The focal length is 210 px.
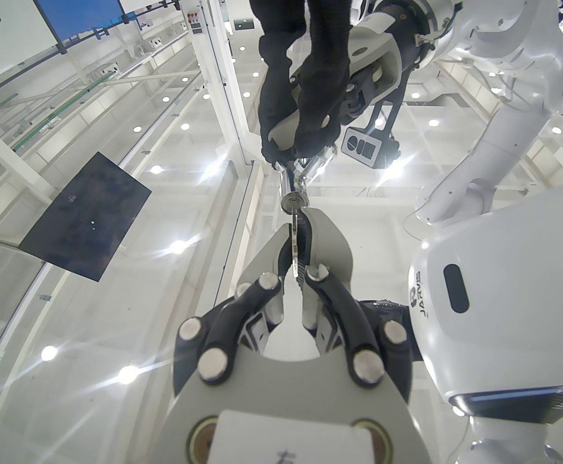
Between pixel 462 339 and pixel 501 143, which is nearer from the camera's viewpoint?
pixel 462 339

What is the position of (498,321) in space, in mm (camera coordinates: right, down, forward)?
(248, 117, 233)

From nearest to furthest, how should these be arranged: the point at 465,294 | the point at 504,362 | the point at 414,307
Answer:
the point at 504,362 → the point at 465,294 → the point at 414,307

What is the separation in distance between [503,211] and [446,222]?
0.619ft

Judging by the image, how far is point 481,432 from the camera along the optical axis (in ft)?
0.84

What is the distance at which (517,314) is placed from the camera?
0.22 m

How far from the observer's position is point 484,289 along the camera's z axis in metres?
0.26

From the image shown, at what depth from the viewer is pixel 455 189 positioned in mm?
430

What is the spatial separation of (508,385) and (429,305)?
12.1 centimetres

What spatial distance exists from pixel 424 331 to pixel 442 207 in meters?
0.28

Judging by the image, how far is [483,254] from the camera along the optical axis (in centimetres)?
27.6

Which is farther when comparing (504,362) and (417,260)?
(417,260)

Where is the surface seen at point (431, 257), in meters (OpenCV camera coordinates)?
(0.237, 0.056, 0.342)

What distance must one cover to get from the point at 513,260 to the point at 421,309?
5.43 inches

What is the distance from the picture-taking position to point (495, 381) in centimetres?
22.2

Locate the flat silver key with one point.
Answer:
(294, 246)

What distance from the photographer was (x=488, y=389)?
228 millimetres

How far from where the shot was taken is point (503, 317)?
231 millimetres
